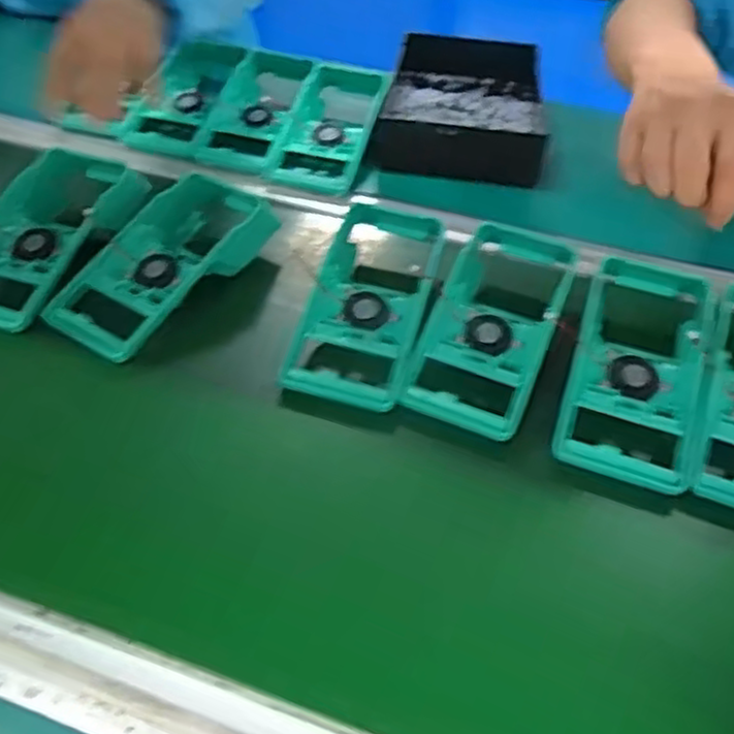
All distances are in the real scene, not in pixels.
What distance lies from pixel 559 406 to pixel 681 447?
0.077m

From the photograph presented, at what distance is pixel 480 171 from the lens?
2.379ft

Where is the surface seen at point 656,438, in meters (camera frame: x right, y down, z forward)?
(0.187, 0.045, 0.493)

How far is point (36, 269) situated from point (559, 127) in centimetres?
50.4

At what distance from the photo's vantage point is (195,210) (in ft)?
2.036

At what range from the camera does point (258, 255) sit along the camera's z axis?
603mm

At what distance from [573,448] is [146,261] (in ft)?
1.109

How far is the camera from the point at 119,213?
1.884ft

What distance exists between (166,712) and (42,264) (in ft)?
1.173

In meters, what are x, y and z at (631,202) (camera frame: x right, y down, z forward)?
(0.263, -0.164, 0.736)

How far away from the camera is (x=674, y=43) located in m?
0.553

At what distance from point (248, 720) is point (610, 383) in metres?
0.302

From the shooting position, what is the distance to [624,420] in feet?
1.606

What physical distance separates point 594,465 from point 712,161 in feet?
0.690

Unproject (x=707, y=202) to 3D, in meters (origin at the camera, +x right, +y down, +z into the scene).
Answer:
(0.224, -0.108, 0.488)

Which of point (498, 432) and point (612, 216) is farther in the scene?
point (612, 216)

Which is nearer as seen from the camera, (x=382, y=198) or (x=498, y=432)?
(x=498, y=432)

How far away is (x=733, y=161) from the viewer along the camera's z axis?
476mm

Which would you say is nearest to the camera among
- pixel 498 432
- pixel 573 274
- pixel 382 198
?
pixel 498 432

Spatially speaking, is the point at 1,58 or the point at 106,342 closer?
the point at 106,342

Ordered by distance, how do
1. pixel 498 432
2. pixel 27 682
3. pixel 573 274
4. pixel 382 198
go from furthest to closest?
pixel 382 198
pixel 573 274
pixel 498 432
pixel 27 682

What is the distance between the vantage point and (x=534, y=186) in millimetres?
735

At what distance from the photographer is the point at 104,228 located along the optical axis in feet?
1.861
